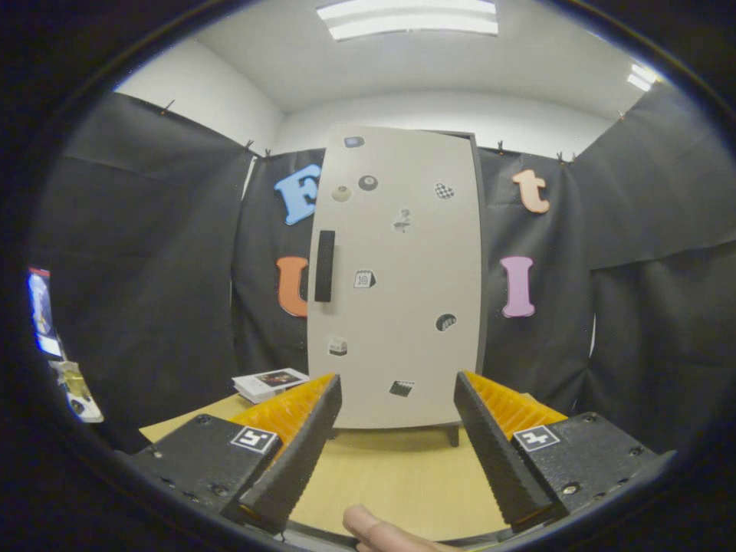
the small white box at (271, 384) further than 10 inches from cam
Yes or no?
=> yes
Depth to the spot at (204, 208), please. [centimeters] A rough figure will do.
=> The camera sees the spot at (204, 208) at a depth of 100 centimeters.
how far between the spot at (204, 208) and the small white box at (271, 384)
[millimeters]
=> The 3D distance between the spot at (204, 208) and the small white box at (271, 384) comes to 962 millimeters.
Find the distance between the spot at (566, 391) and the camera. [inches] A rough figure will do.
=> From where the picture was taken, the spot at (566, 391) is about 32 inches away.
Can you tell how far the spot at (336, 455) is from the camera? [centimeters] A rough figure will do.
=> The spot at (336, 455) appears at a camera distance of 45 centimeters.
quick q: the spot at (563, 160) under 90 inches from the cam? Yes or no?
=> yes
